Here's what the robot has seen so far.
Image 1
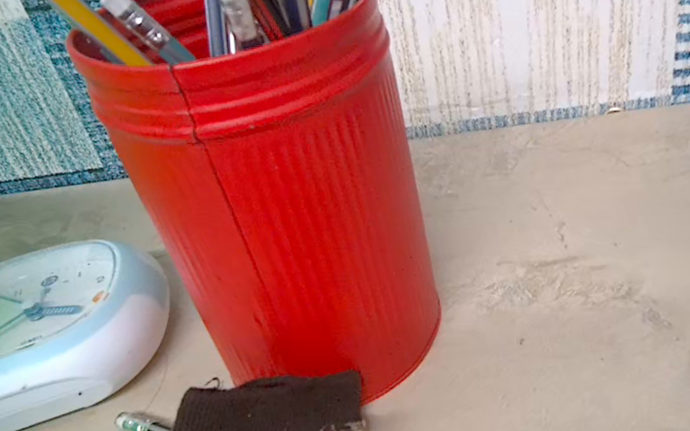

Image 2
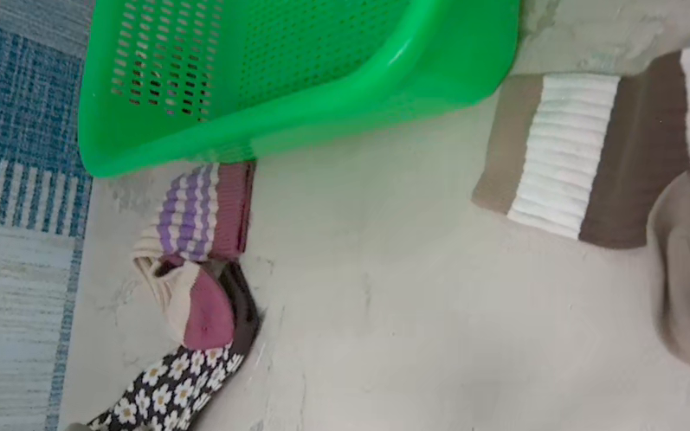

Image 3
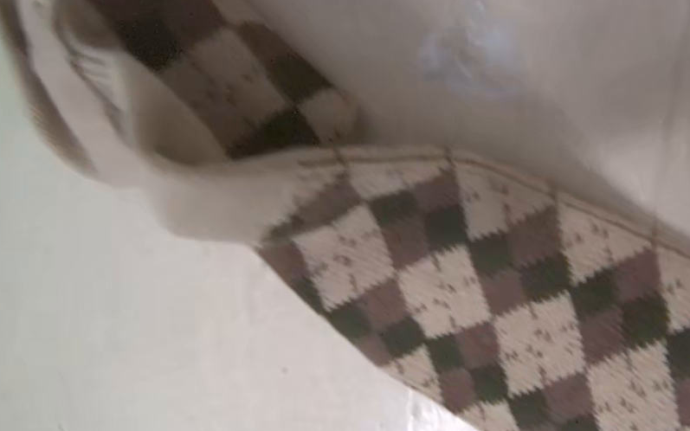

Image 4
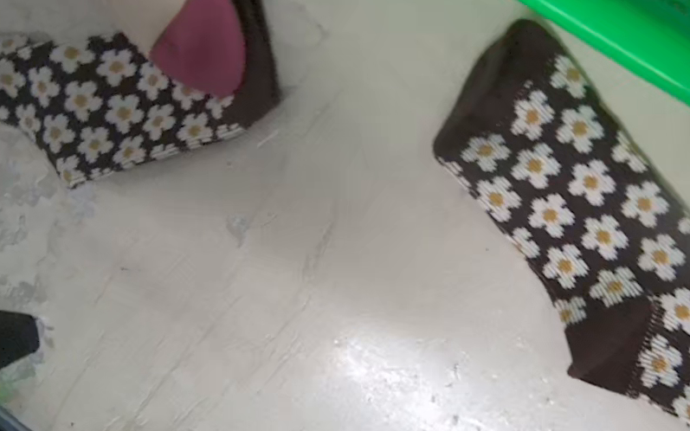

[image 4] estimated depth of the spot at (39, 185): 17.1 inches
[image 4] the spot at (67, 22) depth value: 16.7 inches
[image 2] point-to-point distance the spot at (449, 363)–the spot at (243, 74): 12.9 inches
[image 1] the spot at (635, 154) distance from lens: 14.7 inches
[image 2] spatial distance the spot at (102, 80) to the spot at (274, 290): 7.9 inches
